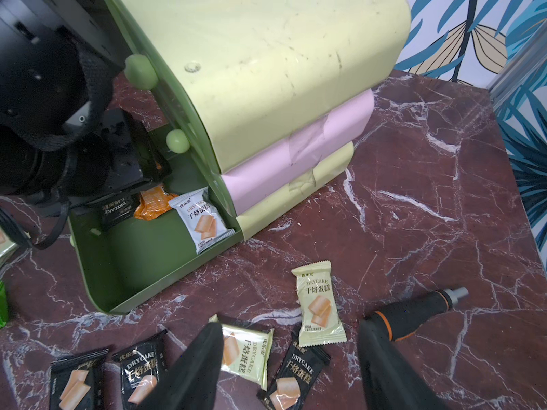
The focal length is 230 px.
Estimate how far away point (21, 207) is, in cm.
32.1
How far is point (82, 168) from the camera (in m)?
0.180
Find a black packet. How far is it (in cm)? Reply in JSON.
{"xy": [77, 370], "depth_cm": 23.9}
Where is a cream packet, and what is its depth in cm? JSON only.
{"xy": [321, 330], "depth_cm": 26.9}
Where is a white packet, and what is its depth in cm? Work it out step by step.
Position in the image: (198, 212)
Edge pixels: (187, 193), (216, 242)
Span in pixels = sqrt((216 - 187)**2 + (242 - 193)**2) = 57 px
True span ~ 7.7 cm
Distance = focal length * true span / span in pixels = 230 * 7.7 / 57 = 31.1 cm
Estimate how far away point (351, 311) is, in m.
0.299
